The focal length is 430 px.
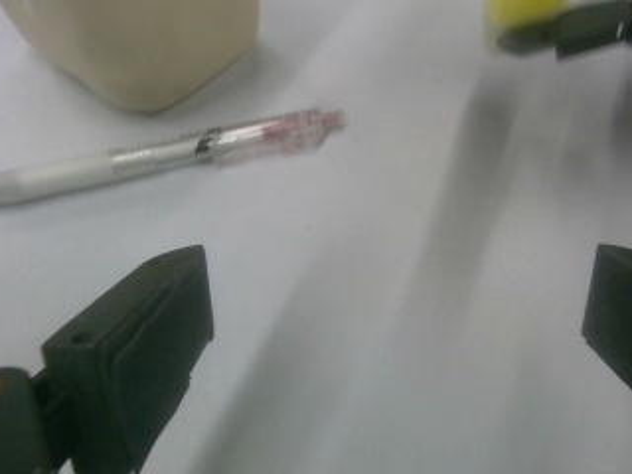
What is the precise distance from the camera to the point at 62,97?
189 mm

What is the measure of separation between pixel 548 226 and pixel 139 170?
0.177 meters

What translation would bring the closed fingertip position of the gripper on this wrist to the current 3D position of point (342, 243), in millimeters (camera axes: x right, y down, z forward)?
(-9, -5, 60)

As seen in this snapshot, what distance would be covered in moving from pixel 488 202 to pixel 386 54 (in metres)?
0.097

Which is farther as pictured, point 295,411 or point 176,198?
point 176,198

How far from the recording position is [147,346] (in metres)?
0.070

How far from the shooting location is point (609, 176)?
20.4 centimetres

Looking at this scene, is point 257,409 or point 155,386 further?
point 257,409

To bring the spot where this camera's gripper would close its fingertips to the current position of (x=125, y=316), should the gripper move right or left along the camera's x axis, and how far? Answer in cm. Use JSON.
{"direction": "left", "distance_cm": 4.9}

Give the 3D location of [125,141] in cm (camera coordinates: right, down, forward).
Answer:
(-7.8, -3.9, 18.3)

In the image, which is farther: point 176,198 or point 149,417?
point 176,198

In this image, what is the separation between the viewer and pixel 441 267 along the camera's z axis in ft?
0.564

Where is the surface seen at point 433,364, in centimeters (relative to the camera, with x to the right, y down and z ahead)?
(4.4, 4.7, 15.5)

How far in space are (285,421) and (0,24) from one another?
0.692ft

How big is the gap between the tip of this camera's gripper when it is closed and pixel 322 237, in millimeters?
64

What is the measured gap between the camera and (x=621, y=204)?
197 mm

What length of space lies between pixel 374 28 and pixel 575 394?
0.202 metres

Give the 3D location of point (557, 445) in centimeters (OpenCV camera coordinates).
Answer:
(8.7, 7.5, 14.6)

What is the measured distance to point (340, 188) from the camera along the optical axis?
184 mm

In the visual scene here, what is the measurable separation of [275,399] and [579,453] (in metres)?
0.111

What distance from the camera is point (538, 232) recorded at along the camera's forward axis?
0.606ft

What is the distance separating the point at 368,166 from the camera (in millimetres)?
190

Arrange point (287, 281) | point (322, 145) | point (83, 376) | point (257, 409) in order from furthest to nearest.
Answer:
point (322, 145)
point (287, 281)
point (257, 409)
point (83, 376)

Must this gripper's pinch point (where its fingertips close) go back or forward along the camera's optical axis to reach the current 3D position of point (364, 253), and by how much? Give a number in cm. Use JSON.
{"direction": "forward", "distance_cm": 6.0}

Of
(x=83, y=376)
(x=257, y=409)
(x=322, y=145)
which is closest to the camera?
(x=83, y=376)

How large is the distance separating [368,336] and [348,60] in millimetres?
141

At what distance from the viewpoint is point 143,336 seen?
6.9 centimetres
